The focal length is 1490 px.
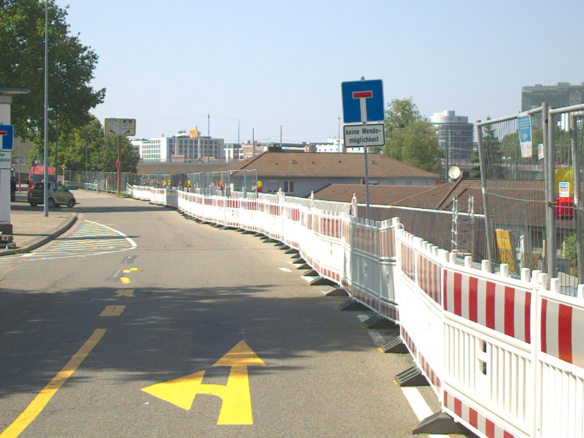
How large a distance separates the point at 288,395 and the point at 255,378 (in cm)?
103

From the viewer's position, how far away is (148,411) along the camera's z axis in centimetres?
1026

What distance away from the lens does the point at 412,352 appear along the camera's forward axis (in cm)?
1338

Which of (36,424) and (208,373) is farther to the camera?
(208,373)

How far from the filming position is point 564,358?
686cm

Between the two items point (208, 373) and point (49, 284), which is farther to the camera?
point (49, 284)

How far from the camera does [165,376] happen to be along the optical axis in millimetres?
12167

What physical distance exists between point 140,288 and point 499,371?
558 inches

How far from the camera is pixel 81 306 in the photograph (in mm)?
18868

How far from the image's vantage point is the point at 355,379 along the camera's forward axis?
11892 mm

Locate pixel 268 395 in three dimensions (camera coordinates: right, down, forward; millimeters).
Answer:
(-174, 1293, 11014)

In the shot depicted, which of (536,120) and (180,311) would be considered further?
(180,311)

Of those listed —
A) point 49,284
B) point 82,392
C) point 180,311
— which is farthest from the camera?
point 49,284

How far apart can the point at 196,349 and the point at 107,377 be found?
1.94 meters

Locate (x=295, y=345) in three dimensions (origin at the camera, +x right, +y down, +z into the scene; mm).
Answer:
(33, 1208, 14308)

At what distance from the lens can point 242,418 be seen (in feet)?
32.8

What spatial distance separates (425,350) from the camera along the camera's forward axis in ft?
39.0

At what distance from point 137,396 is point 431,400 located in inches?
85.4

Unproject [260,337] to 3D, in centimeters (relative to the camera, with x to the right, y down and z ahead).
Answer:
(-32, 118, 1493)

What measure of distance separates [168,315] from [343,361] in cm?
493

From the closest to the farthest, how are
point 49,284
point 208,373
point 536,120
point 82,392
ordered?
point 536,120
point 82,392
point 208,373
point 49,284

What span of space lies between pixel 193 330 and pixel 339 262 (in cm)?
622

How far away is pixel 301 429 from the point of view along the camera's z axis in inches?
377
